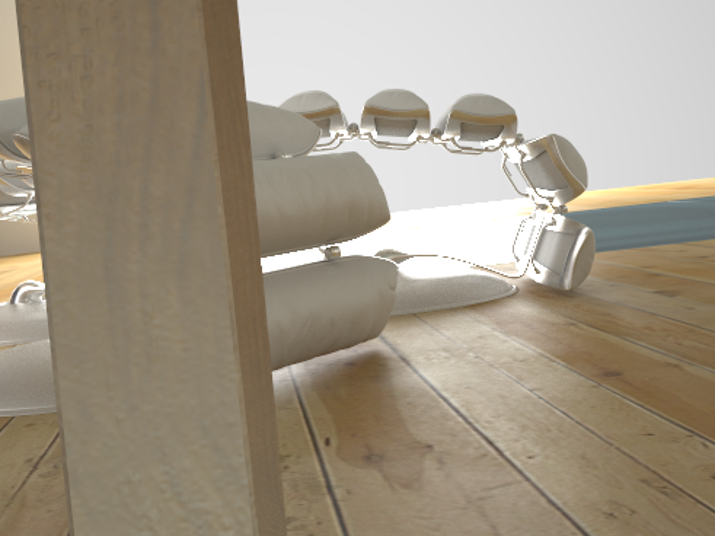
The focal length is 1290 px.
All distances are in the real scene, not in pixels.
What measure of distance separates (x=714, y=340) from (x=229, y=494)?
60.4 inches

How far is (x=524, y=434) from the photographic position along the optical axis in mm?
1267

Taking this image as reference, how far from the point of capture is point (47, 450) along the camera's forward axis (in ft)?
4.68

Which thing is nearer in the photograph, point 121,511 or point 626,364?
point 121,511

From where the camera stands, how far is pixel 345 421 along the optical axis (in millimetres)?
1423

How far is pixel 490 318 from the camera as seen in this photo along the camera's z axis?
2.22 meters

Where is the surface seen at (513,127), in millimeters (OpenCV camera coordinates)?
(287, -260, 2389)

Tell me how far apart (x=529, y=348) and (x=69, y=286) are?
158 cm

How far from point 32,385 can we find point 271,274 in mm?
352

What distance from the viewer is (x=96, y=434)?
276 mm

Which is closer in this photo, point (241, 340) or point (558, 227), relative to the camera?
point (241, 340)

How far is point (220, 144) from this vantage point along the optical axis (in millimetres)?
683

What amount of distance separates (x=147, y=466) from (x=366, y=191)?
1627 mm

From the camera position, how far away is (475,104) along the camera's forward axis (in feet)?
7.81

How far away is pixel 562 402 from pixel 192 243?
3.84 ft

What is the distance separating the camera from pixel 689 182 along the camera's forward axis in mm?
8059

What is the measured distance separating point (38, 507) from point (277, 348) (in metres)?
0.56

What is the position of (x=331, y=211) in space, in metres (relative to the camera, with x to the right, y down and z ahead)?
(-0.04, -0.08, 1.81)

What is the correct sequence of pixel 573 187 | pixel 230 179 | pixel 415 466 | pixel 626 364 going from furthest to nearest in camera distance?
1. pixel 573 187
2. pixel 626 364
3. pixel 415 466
4. pixel 230 179

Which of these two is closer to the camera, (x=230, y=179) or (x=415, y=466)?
(x=230, y=179)

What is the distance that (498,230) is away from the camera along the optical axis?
16.1 ft

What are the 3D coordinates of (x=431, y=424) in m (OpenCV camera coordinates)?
(0.08, 0.16, 1.36)

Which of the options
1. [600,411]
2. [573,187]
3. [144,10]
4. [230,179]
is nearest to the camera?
[144,10]
